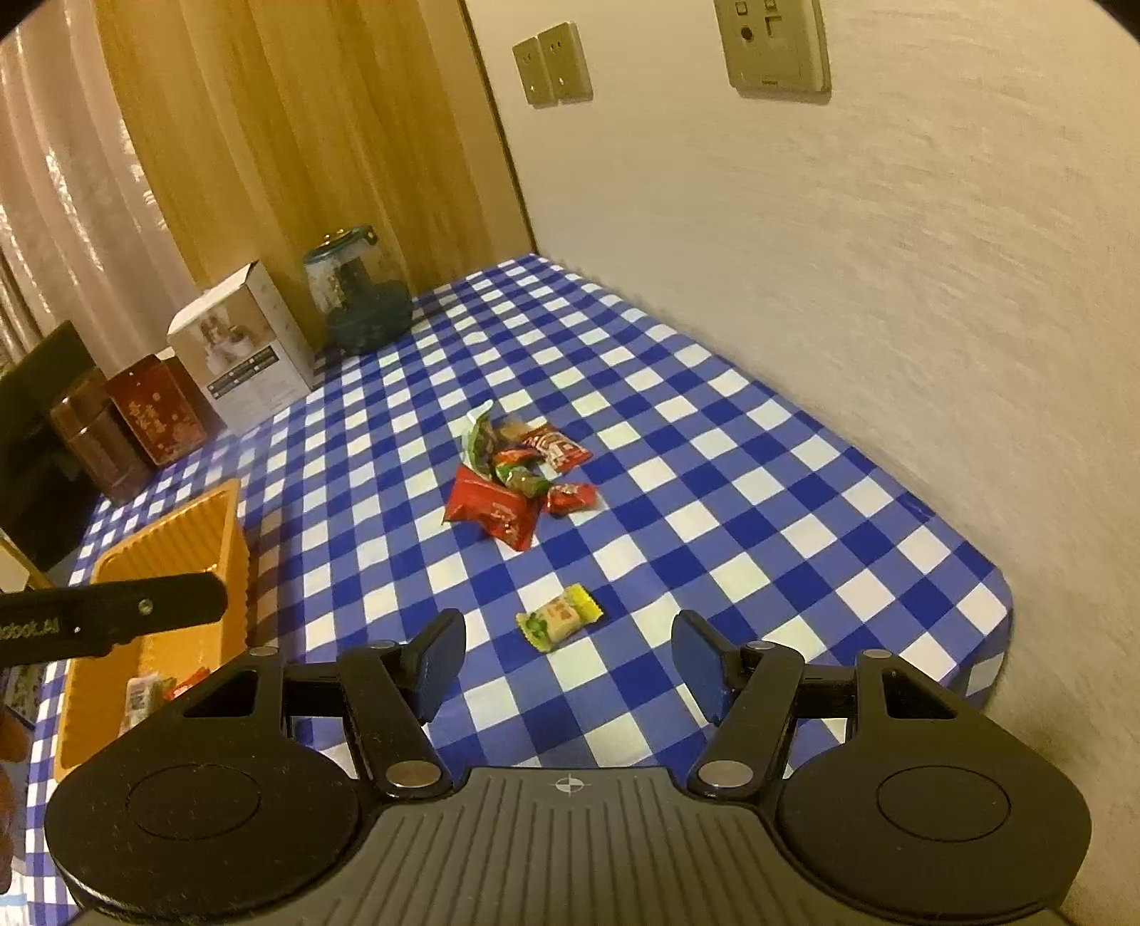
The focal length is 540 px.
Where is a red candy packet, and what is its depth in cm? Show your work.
Position in the image: (508, 516)
Endpoints: (451, 492), (534, 526)
Size in the image = sqrt((534 - 451)^2 + (526 - 492)^2) = 90 px
Real size: about 6.3 cm
Depth = focal length * real size / size in the image = 540 * 6.3 / 90 = 37.8 cm
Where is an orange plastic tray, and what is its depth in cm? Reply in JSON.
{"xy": [196, 538], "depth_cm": 43.2}
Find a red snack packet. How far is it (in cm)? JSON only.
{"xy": [563, 454], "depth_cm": 41.4}
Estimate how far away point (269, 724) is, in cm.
6.1
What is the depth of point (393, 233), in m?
0.692
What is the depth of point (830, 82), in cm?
20.2
